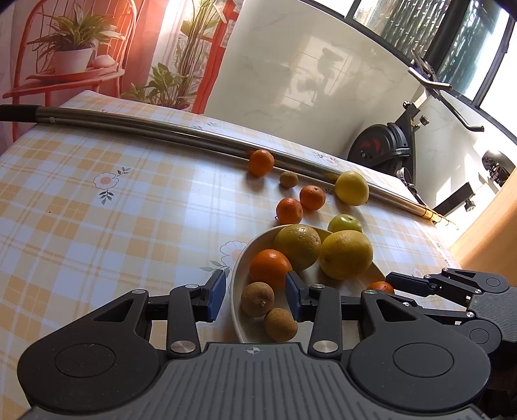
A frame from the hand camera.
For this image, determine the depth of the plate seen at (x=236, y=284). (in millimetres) Looks like 189 millimetres.
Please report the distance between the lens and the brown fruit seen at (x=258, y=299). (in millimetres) I'd say 181 millimetres.
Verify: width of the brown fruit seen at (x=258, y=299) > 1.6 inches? no
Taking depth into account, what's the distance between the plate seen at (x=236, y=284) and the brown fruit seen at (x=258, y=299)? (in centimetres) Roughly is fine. 2 centimetres or so.
